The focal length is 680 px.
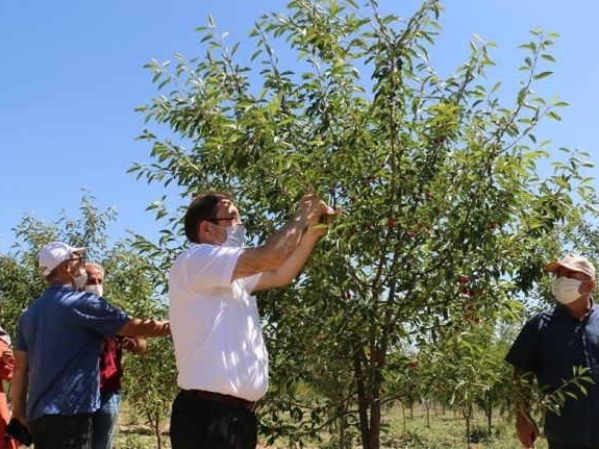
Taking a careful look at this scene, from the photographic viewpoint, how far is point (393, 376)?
3.43 metres

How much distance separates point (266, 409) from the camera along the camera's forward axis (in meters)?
3.65

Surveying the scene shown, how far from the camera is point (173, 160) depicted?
147 inches

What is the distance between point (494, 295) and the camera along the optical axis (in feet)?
11.3

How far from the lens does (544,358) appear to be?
3.88 m

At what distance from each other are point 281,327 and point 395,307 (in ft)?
2.22

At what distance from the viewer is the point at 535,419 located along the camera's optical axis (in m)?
3.72

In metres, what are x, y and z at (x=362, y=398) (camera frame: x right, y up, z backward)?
(0.33, -0.91, -3.56)

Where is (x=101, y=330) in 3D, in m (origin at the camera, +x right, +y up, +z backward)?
(-1.04, -0.56, -3.56)

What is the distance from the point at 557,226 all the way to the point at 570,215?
0.70m

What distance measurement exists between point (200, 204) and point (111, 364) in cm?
196

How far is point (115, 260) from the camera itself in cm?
1137

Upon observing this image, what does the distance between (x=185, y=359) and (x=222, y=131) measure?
1.20 meters

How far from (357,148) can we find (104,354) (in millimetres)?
2174

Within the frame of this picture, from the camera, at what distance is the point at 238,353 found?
8.40ft

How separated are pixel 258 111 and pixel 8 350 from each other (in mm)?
3172

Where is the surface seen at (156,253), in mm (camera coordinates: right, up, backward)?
(-806, -165, -3828)

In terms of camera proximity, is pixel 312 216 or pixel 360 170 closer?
pixel 312 216

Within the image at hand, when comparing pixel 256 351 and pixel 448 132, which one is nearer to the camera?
pixel 256 351

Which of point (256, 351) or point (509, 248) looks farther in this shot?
point (509, 248)

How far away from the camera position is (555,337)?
391 centimetres
